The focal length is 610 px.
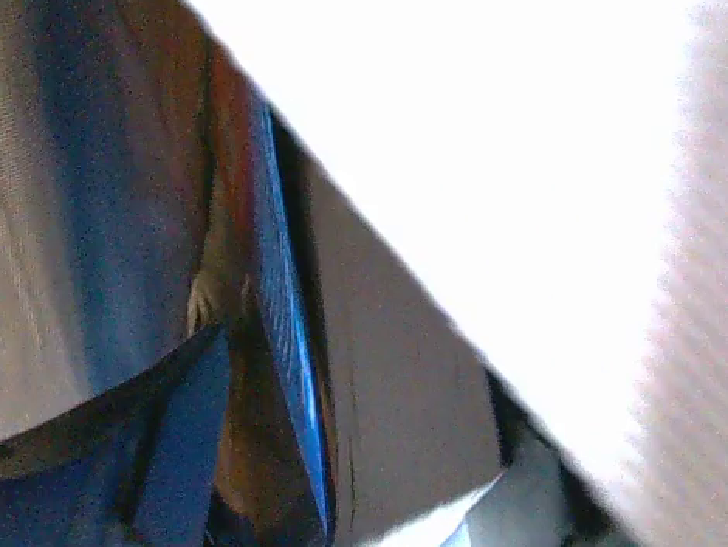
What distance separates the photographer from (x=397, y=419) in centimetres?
10.0

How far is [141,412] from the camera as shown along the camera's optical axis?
3.56 inches

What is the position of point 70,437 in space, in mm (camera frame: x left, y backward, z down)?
(39, -80, 22)

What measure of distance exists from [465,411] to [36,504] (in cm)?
6.3

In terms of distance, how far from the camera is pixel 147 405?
0.093 metres

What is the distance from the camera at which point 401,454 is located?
100 millimetres

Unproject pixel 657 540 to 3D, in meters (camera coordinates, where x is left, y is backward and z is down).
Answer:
(-0.027, -0.056, 0.024)

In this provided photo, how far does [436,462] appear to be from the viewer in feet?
0.326

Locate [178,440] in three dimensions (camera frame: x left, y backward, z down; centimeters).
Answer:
(3.3, -10.8, 3.0)

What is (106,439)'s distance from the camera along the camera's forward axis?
0.261 ft

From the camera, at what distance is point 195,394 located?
11.9 centimetres

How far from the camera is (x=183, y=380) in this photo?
0.110m

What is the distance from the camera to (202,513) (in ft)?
0.415
